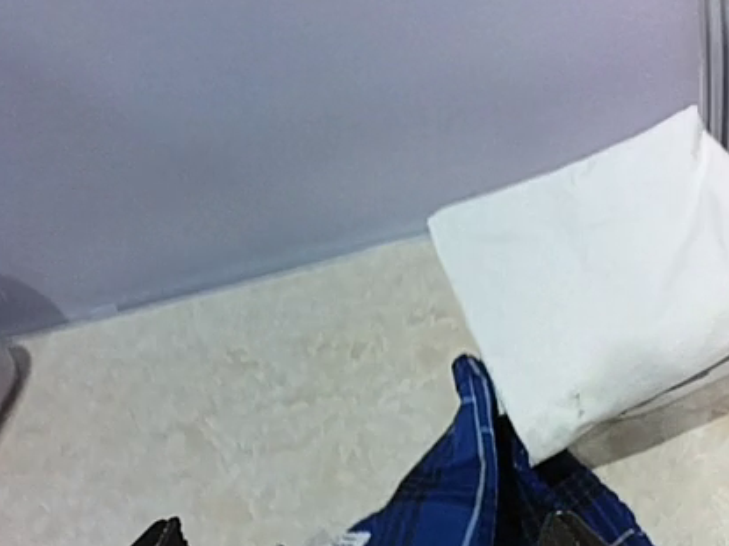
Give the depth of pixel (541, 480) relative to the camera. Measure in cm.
I'd say 40 cm.
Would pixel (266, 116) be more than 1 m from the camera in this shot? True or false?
False.
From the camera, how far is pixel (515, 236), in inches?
It's about 19 in away.
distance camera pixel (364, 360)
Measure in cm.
55 cm.
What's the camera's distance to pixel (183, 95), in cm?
Approximately 57 cm.
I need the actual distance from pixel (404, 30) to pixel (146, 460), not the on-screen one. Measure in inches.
It's about 19 in.
